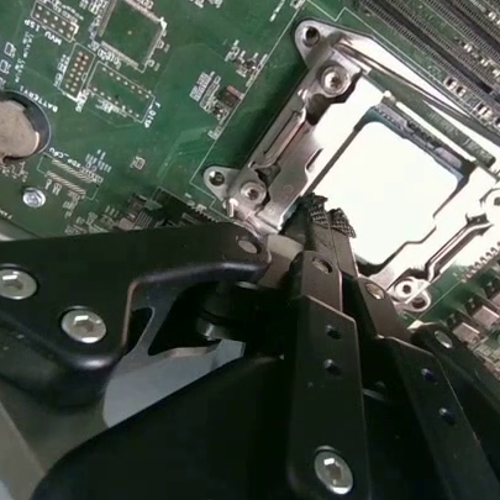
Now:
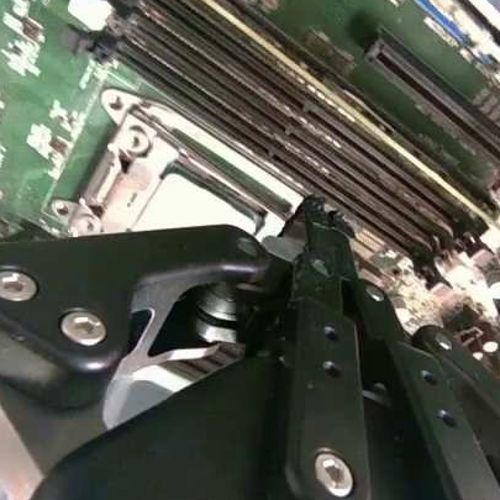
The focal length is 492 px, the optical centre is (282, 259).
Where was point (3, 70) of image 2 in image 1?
[177, 4]
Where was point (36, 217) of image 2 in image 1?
[181, 191]
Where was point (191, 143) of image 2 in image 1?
[395, 85]
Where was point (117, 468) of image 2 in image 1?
on the gripper
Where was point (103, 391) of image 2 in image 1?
on the gripper
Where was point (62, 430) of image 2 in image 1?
on the gripper
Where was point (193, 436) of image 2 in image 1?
on the gripper
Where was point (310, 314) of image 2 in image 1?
on the gripper
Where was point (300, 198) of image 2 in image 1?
out of view
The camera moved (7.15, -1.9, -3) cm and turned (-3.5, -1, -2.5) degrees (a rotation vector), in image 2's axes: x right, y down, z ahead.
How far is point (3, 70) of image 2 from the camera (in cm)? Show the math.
In image 1: (177, 4)
Lens distortion: small
With the camera's turn undone = (177, 4) rotated by (3.5, 1, 2.5) degrees = (195, -39)
Disparity in x = 195 - 3 = 192 px
Pixels from centre = 195 - 282 = -87 px
Depth = (focal length * move right - pixels from centre * move ahead) / disparity = (492 * 7.15 - (-87) * (-3)) / 192 = (3517.8 - 261) / 192 = 3256.8 / 192 = 17.0 cm
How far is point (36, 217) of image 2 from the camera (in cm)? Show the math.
In image 1: (181, 191)
Lens distortion: small
With the camera's turn undone = (181, 191) rotated by (3.5, 1, 2.5) degrees = (193, 156)
Disparity in x = 193 - 36 = 157 px
Pixels from centre = 193 - 282 = -89 px
Depth = (focal length * move right - pixels from centre * move ahead) / disparity = (492 * 7.15 - (-89) * (-3)) / 157 = (3517.8 - 267) / 157 = 3250.8 / 157 = 20.7 cm
